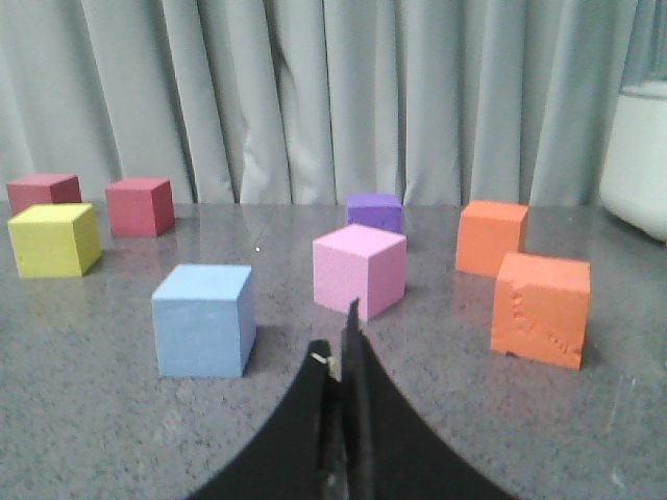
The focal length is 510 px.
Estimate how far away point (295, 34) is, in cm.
71.6
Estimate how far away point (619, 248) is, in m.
0.602
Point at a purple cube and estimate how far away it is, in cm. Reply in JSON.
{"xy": [378, 210], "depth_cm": 56.2}
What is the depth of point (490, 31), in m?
0.678
